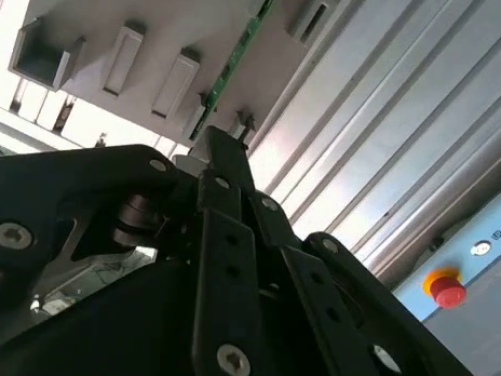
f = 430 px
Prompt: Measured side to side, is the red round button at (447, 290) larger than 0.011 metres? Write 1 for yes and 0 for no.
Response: 1

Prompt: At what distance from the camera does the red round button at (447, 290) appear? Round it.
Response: 15 inches

